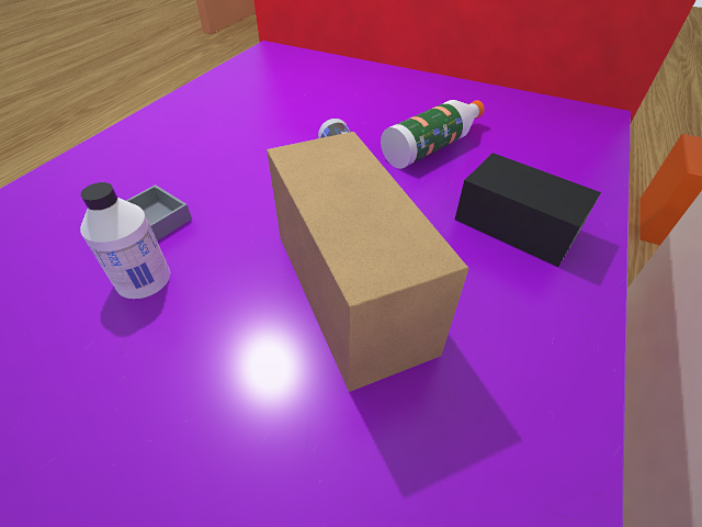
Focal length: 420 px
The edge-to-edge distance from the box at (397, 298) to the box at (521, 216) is 13.6cm.
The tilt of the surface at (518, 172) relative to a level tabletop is 0 degrees.
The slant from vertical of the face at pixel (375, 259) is 90 degrees.
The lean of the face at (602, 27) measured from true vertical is 0 degrees.
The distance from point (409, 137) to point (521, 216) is 21.7cm.
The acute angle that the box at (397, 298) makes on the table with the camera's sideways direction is 67 degrees.
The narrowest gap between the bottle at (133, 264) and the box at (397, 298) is 14.5cm.
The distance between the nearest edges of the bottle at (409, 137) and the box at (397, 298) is 14.4cm.
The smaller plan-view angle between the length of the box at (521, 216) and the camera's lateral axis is 38 degrees.
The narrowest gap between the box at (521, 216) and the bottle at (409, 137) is 10.4cm.
